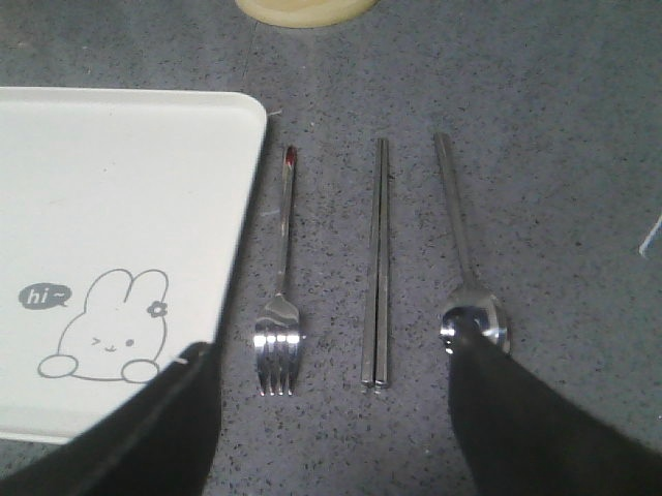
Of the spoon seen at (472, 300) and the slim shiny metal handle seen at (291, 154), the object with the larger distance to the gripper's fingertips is the slim shiny metal handle.
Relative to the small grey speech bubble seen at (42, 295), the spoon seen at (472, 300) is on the right in the image.
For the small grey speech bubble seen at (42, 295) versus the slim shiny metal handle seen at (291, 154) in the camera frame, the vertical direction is down.
